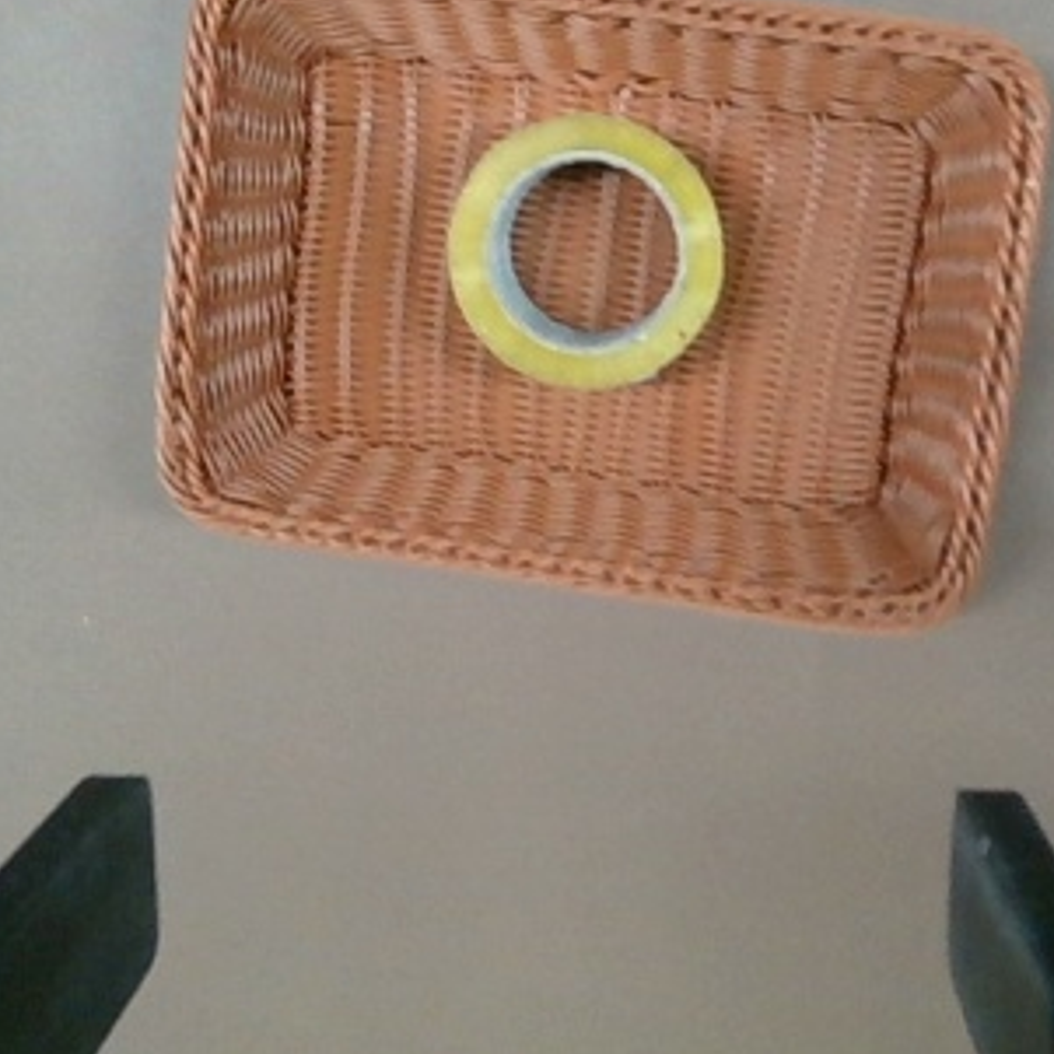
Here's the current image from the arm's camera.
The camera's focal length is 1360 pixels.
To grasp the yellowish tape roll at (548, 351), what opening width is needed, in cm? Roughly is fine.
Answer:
about 12 centimeters
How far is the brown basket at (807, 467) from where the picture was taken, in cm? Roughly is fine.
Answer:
about 61 centimeters
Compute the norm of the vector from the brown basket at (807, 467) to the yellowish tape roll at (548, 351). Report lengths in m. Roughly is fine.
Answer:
about 0.13 meters
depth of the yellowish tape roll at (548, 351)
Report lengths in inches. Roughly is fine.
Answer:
about 23 inches
